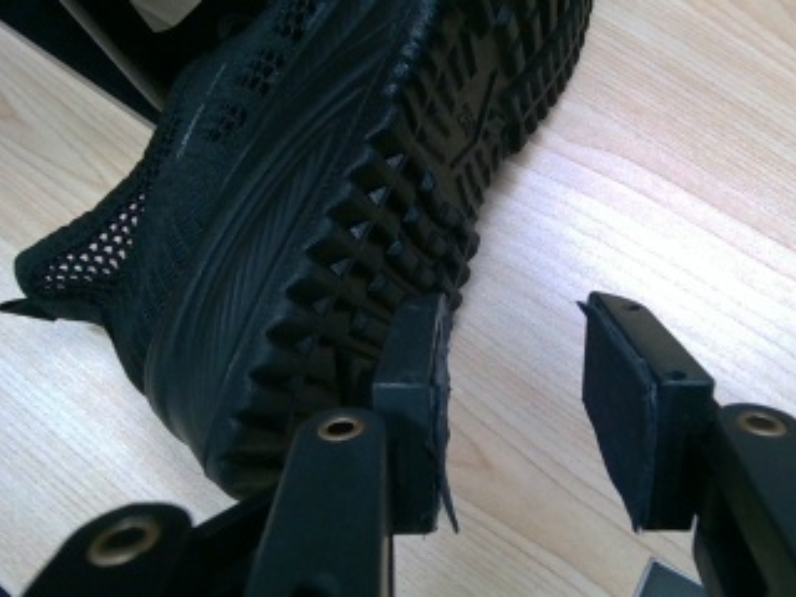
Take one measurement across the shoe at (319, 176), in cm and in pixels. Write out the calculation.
Real size: about 12.1 cm
Opposite edges: (192, 62), (459, 301)
Size in the image = sqrt((459 - 192)^2 + (301 - 62)^2) = 358 px
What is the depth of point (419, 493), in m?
0.08
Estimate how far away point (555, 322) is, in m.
0.20
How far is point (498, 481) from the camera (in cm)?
17.9
